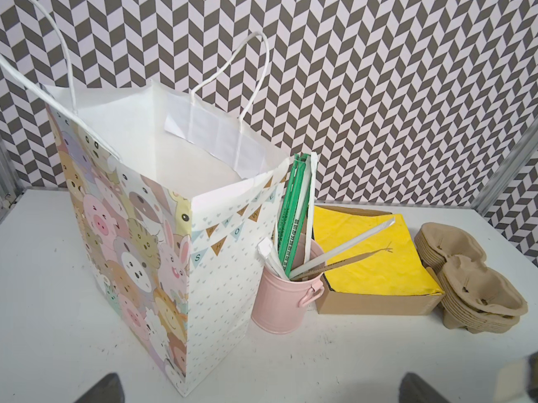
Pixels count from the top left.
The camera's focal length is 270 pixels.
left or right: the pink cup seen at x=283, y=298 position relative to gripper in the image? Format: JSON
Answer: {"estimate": "right"}
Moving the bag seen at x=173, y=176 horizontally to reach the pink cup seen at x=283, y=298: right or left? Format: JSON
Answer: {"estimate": "right"}
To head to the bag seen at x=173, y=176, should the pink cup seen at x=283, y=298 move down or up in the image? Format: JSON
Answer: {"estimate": "up"}
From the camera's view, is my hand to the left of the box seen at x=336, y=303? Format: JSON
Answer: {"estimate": true}
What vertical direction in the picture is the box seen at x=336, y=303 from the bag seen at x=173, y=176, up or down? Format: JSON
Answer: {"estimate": "down"}
